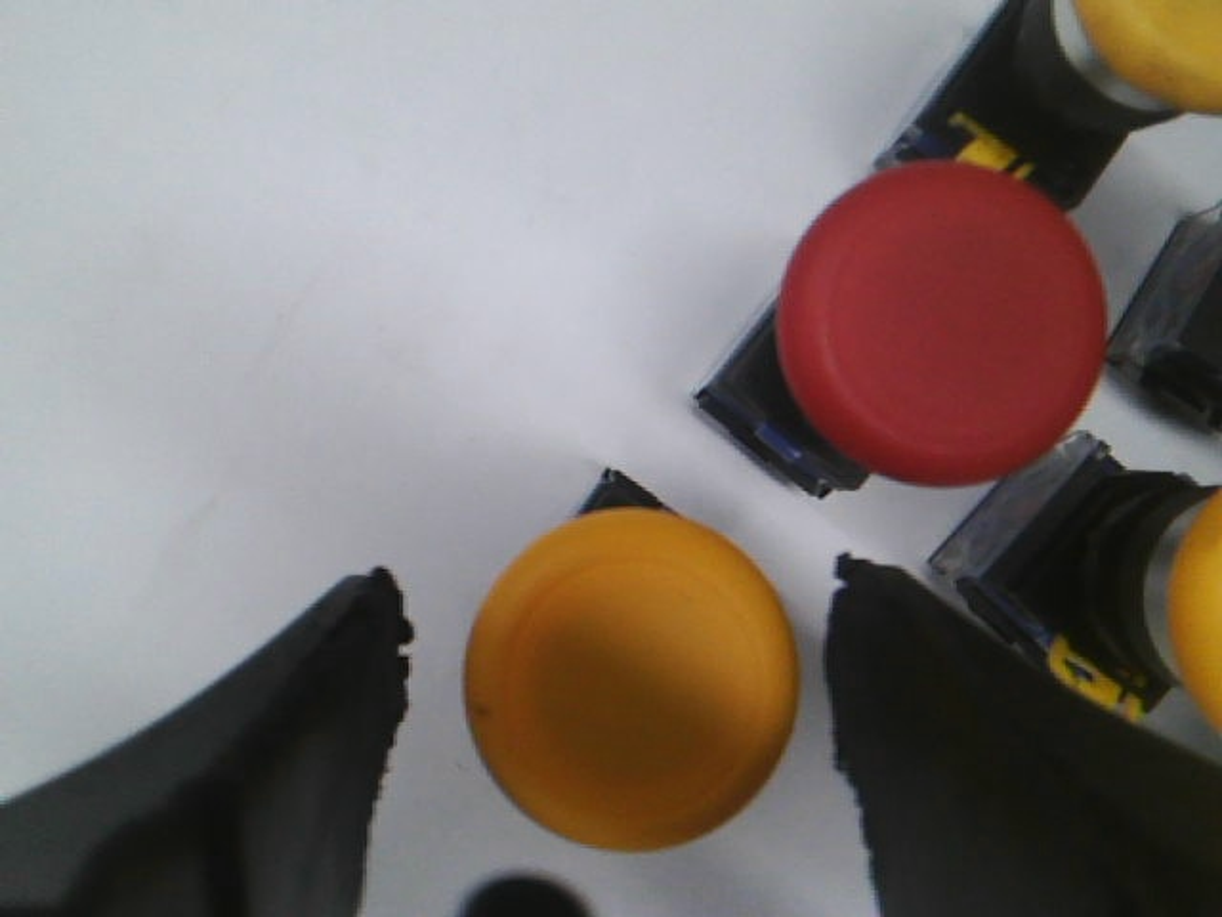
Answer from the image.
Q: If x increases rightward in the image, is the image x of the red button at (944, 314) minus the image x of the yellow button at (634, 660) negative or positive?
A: Positive.
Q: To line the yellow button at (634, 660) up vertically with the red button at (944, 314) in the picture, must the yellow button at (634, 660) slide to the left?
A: No.
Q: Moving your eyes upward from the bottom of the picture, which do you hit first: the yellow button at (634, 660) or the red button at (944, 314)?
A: The yellow button.
